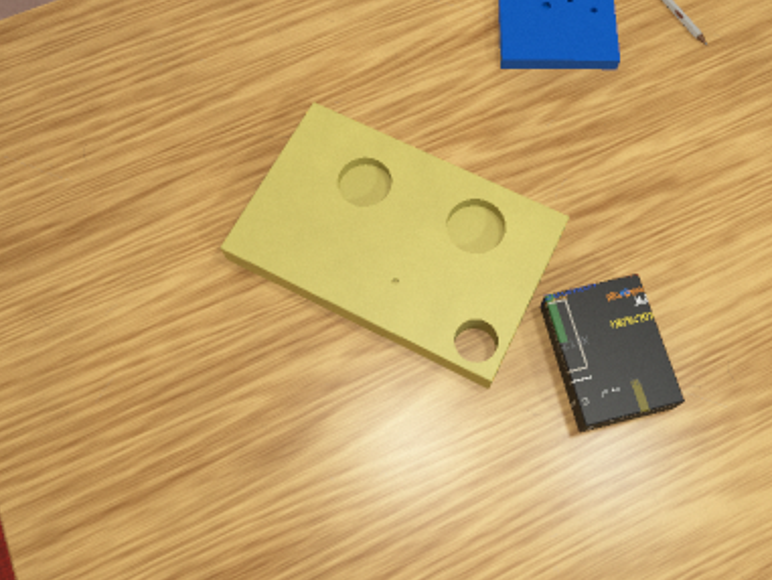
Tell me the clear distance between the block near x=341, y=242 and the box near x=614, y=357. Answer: about 0.7 centimeters
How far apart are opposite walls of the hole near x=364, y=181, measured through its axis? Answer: about 3.8 centimeters
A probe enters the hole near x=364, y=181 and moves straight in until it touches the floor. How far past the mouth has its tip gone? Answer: about 1.1 centimeters
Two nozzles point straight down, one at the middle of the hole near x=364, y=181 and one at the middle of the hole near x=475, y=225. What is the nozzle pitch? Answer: about 8.3 centimeters
